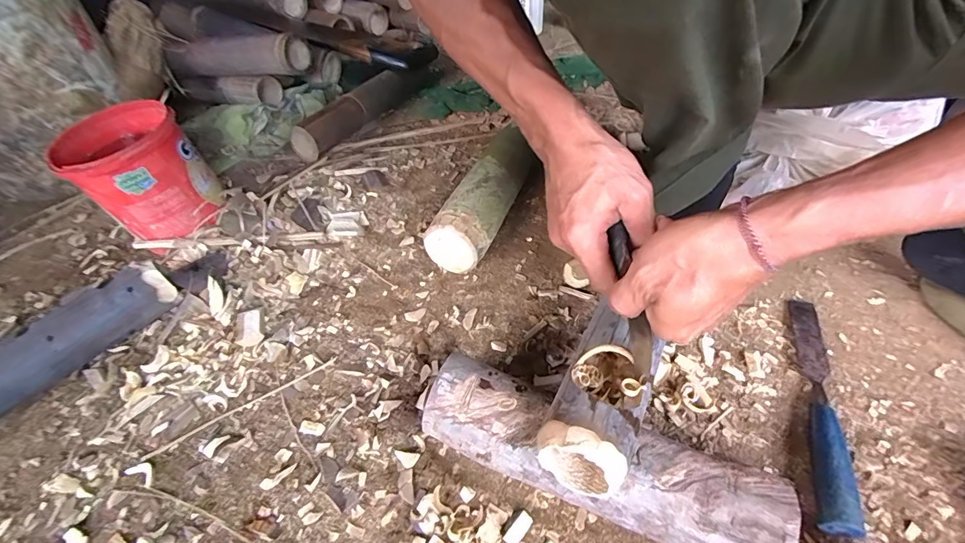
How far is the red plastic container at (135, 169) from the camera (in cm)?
57.8
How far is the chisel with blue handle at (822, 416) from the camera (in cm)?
38.1
